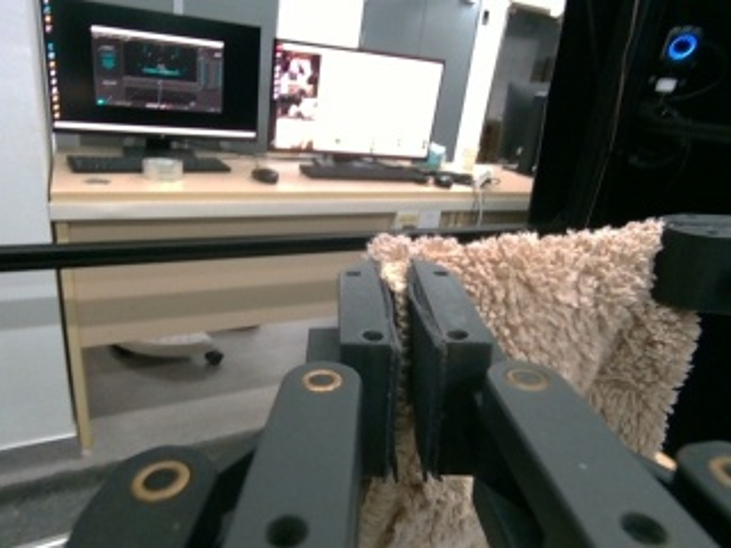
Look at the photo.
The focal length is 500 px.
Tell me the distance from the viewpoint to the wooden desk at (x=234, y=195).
1.28 m.
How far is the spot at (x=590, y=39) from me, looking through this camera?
1.30 m.
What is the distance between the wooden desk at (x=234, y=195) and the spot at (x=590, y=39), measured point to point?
1.00 m.
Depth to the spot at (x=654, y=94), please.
1.36 m.
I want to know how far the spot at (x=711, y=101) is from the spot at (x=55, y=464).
1.95 m.
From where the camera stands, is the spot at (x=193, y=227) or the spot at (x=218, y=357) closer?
The spot at (x=193, y=227).
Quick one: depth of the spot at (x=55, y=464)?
1.27 m.
